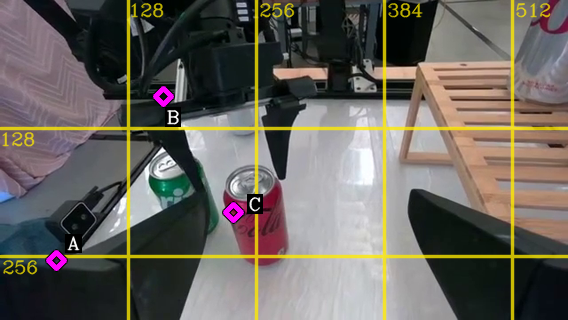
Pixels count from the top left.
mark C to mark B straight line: 59 cm
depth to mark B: 77 cm
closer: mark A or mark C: Mark C
